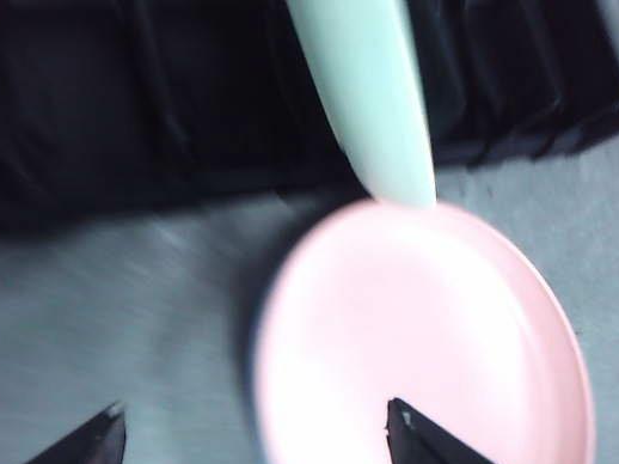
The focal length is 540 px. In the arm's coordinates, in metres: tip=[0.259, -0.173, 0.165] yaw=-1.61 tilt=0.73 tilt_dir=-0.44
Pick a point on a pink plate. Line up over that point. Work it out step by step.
Pink plate: at (428, 382)
Spot straight below the gripper: (158, 439)
Offset right in the image ≈ 0.150 m
Offset up in the image ≈ 0.031 m
Image right, in the arm's axes = (cos(yaw), sin(yaw)) = (cos(-1.61), sin(-1.61)) = (-0.039, -0.999)
Image up, in the arm's axes = (-sin(yaw), cos(yaw)) = (0.999, -0.039)
Move = offset right * image right + offset up * image up = 0.150 * (-0.039, -0.999) + 0.031 * (0.999, -0.039) = (0.025, -0.151) m
Goal = tip + move = (0.259, -0.173) + (0.025, -0.151) = (0.284, -0.324) m
Distance to move = sqrt(0.025^2 + (-0.151)^2) = 0.153 m
Lined up already (within 0.02 m)? 0.153 >= 0.02, so no
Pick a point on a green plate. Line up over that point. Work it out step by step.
Green plate: at (369, 84)
Spot straight below the gripper: (158, 439)
Offset right in the image ≈ 0.039 m
Offset up in the image ≈ 0.103 m
Image right, in the arm's axes = (cos(yaw), sin(yaw)) = (cos(-1.61), sin(-1.61)) = (-0.039, -0.999)
Image up, in the arm's axes = (-sin(yaw), cos(yaw)) = (0.999, -0.039)
Move = offset right * image right + offset up * image up = 0.039 * (-0.039, -0.999) + 0.103 * (0.999, -0.039) = (0.101, -0.043) m
Goal = tip + move = (0.259, -0.173) + (0.101, -0.043) = (0.360, -0.216) m
Distance to move = sqrt(0.101^2 + (-0.043)^2) = 0.110 m
Lined up already (within 0.02 m)? 0.110 >= 0.02, so no
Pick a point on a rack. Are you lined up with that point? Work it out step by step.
Rack: at (104, 108)
Spot straight below the gripper: (158, 439)
Offset right in the image ≈ -0.037 m
Offset up in the image ≈ 0.158 m
Image right, in the arm's axes = (cos(yaw), sin(yaw)) = (cos(-1.61), sin(-1.61)) = (-0.039, -0.999)
Image up, in the arm's axes = (-sin(yaw), cos(yaw)) = (0.999, -0.039)
Move = offset right * image right + offset up * image up = -0.037 * (-0.039, -0.999) + 0.158 * (0.999, -0.039) = (0.159, 0.031) m
Goal = tip + move = (0.259, -0.173) + (0.159, 0.031) = (0.418, -0.142) m
Distance to move = sqrt(0.159^2 + 0.031^2) = 0.162 m
Lined up (within 0.02 m)? 0.162 >= 0.02, so no
